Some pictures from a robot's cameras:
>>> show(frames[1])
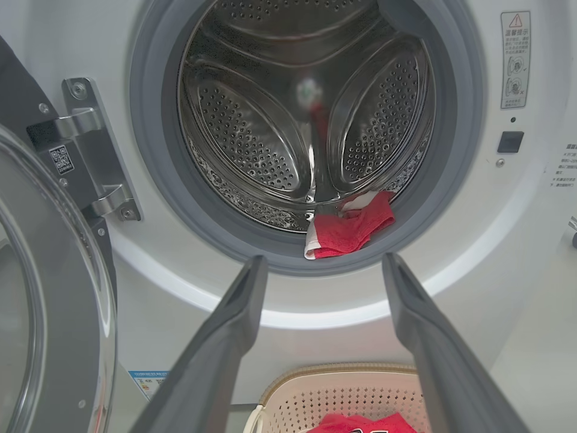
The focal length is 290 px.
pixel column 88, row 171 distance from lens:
27.1 centimeters
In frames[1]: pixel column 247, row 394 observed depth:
43.1 centimeters
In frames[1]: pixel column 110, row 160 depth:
27.7 centimeters
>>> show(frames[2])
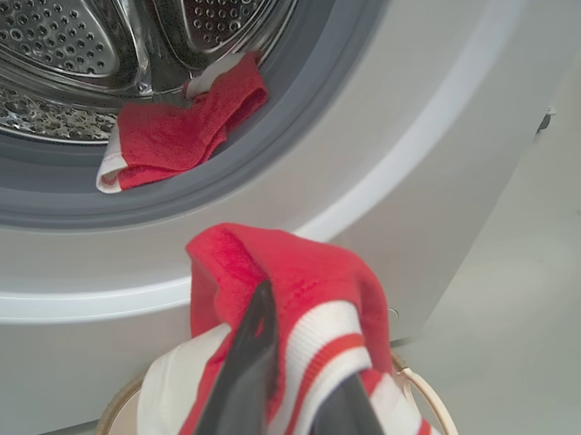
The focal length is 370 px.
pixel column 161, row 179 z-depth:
21.2 centimeters
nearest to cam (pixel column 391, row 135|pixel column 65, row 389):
Pixel column 391, row 135
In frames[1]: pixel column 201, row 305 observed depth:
34.8 centimeters
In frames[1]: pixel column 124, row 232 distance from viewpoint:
31.6 centimeters
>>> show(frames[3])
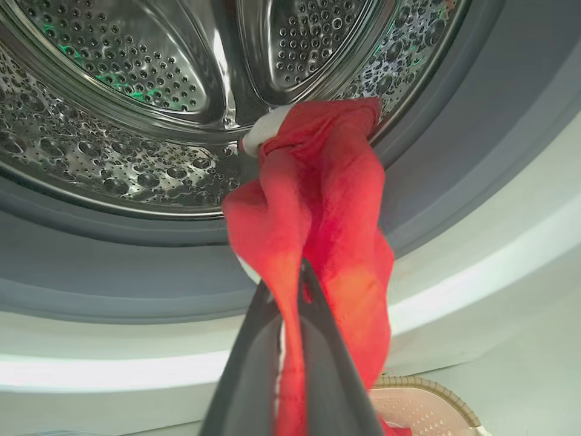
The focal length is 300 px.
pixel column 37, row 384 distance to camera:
15.2 centimeters
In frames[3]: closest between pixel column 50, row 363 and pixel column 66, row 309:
Pixel column 66, row 309
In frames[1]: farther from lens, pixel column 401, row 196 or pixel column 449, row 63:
Pixel column 401, row 196
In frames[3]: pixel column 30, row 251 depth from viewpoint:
11.5 centimeters
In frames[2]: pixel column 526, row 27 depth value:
18.8 centimeters
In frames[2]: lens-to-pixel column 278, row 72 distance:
20.4 centimeters
